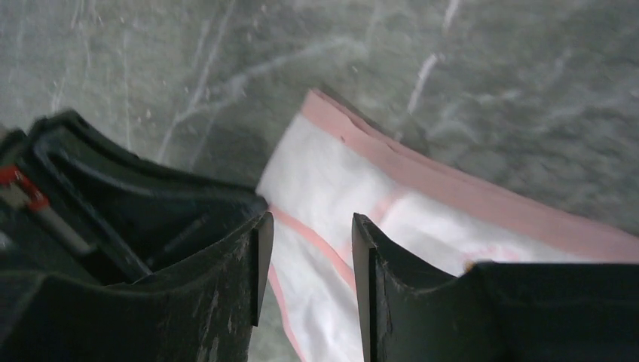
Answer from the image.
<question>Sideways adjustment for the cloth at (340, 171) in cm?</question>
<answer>right 1.5 centimeters</answer>
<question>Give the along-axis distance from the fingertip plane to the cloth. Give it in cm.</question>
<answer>5.2 centimeters</answer>
